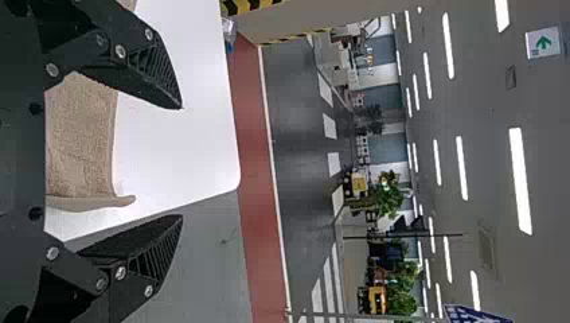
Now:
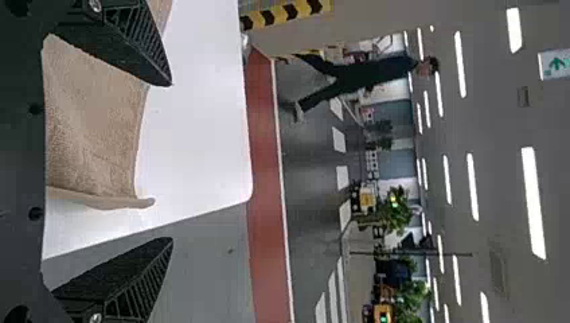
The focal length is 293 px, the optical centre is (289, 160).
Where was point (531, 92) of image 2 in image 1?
[518, 72]
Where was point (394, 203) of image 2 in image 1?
[385, 187]
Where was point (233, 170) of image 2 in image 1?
[220, 160]
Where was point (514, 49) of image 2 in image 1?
[501, 28]
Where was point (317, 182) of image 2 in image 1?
[308, 170]
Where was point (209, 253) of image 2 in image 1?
[202, 245]
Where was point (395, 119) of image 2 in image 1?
[385, 103]
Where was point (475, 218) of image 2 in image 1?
[464, 198]
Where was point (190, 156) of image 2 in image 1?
[172, 148]
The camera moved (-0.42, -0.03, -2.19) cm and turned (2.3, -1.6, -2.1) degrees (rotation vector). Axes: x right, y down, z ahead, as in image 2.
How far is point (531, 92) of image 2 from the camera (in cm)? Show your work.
Match in image 1: (518, 72)
Lens distortion: small
With the camera's turn undone = (518, 72) rotated by (-2.3, 1.6, 2.1) degrees = (532, 91)
Parallax in x = 532 - 531 = 1 px, too small to triangulate
Estimated depth ≈ 328.7 cm
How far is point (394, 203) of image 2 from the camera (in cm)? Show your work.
Match in image 1: (385, 187)
Lens distortion: small
With the camera's turn undone = (385, 187) rotated by (-2.3, 1.6, 2.1) degrees = (393, 203)
Parallax in x = 393 - 394 = -1 px, too small to triangulate
Estimated depth ≈ 916.1 cm
